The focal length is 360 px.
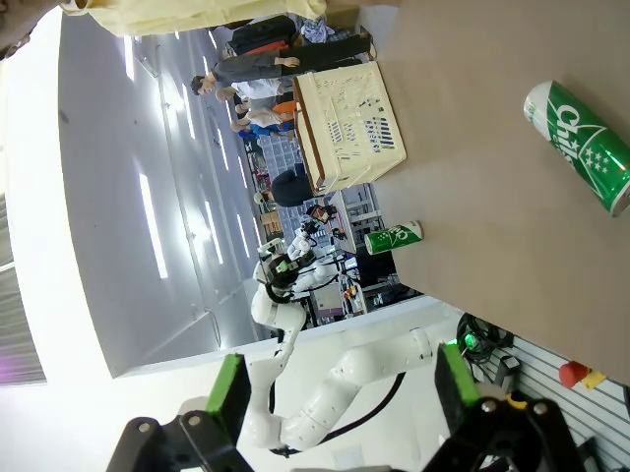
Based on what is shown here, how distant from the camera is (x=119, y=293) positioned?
98.14 inches

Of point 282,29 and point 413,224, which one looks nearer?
point 413,224

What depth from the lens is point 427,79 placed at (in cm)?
53.5

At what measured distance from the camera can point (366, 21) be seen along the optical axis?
277.5 centimetres

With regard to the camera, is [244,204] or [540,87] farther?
[244,204]

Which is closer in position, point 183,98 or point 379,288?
point 379,288

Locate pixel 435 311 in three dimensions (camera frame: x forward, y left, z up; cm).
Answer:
(195.8, -66.5, -38.8)

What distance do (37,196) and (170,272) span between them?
1.697 metres

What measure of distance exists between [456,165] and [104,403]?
263.0 cm

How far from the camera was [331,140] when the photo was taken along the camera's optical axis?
29.12 inches

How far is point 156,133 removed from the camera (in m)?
3.877

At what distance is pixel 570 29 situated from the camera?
0.210 meters

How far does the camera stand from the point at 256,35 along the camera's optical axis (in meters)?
3.498

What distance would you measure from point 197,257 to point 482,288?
4.161m

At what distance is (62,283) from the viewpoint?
2031 mm

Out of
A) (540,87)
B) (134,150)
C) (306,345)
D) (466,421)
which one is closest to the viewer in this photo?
(466,421)

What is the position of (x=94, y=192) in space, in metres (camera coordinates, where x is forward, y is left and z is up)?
(2.428, 1.796, 0.411)

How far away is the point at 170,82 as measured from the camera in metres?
4.463

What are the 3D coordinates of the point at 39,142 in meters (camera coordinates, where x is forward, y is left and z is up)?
(2.003, 2.090, 0.760)

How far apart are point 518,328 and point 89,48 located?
3755 millimetres

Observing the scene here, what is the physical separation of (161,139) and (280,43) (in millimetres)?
1857

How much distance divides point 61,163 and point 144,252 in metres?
1.226

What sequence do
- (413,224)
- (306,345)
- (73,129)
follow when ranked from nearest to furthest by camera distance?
1. (413,224)
2. (306,345)
3. (73,129)
